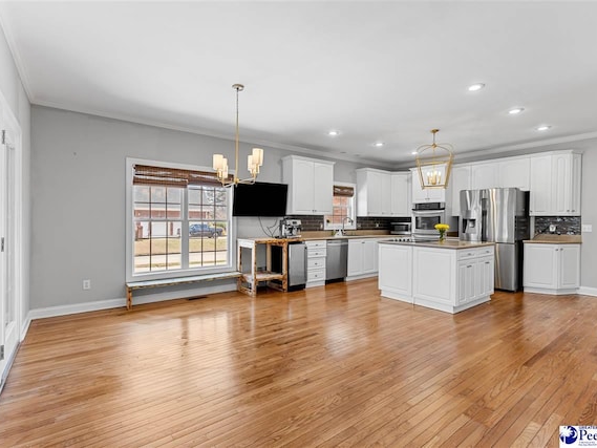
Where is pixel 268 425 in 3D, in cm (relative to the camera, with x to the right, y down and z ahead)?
(-18, 120, 203)

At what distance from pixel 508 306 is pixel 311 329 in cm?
305

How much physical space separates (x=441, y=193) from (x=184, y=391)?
20.9 ft

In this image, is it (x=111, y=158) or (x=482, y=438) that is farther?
(x=111, y=158)

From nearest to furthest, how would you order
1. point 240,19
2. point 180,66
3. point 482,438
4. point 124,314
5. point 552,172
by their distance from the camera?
point 482,438 < point 240,19 < point 180,66 < point 124,314 < point 552,172

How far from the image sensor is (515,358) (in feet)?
10.0

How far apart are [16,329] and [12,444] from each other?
5.54 ft

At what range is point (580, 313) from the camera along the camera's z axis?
4.63 m

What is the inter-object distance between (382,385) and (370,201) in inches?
223

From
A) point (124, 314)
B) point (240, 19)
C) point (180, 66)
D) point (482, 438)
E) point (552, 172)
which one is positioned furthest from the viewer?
point (552, 172)

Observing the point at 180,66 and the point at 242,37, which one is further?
the point at 180,66

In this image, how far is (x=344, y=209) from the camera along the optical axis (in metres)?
7.76

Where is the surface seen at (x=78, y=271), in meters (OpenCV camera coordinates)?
(-2.87, 0.61, 4.36)

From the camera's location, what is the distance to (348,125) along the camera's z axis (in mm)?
5222

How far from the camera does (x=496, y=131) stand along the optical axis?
5.58 m

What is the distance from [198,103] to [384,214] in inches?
208

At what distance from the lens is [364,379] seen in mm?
2630

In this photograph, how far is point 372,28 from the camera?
259 cm

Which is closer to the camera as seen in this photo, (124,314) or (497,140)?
(124,314)

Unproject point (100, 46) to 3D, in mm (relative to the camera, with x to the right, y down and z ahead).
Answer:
(-1672, -1493, 2823)

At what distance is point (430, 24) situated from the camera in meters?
2.54

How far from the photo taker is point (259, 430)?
1.98 m

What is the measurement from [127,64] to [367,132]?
12.2 ft
